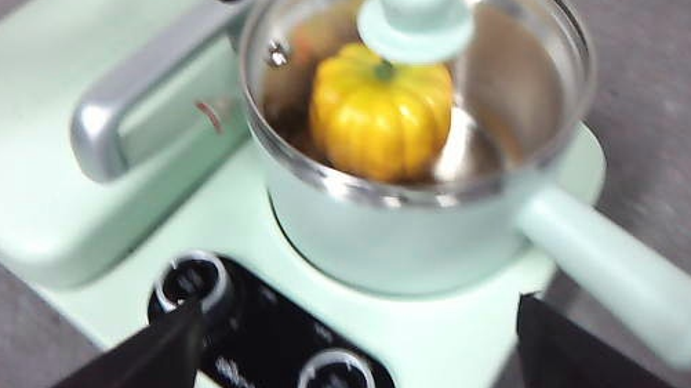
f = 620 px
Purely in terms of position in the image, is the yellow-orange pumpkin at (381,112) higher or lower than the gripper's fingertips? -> The yellow-orange pumpkin at (381,112) is higher in the image.
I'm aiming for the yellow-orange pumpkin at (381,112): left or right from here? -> Right, no doubt.
